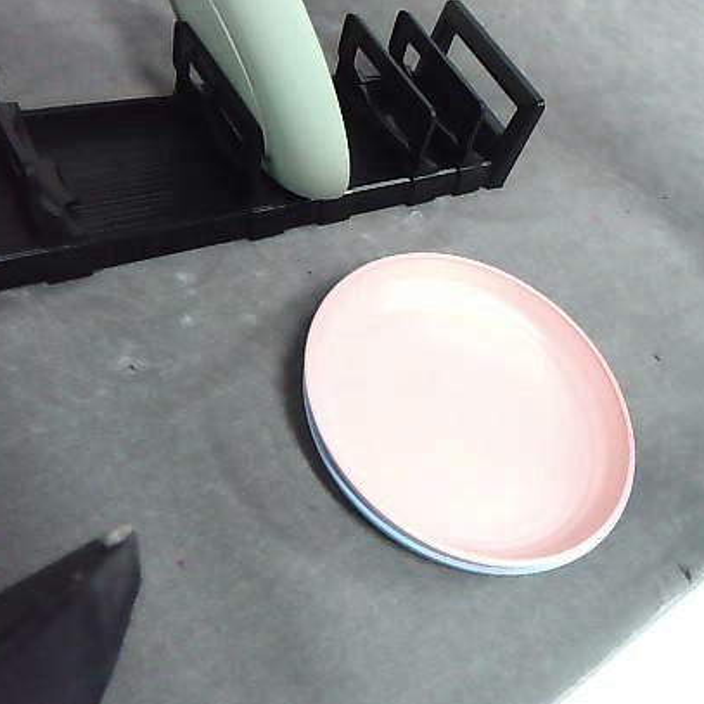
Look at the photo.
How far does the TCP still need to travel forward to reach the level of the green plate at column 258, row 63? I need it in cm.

29.8cm.

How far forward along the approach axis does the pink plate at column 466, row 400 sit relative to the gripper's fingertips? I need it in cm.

32.5cm.

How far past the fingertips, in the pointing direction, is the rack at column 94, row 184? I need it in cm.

36.8cm.

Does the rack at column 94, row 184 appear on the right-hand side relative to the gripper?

No.

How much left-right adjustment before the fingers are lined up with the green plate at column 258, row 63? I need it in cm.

Left by 8.6cm.

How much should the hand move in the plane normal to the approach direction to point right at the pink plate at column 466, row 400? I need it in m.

Right by 0.018m; down by 0.117m.

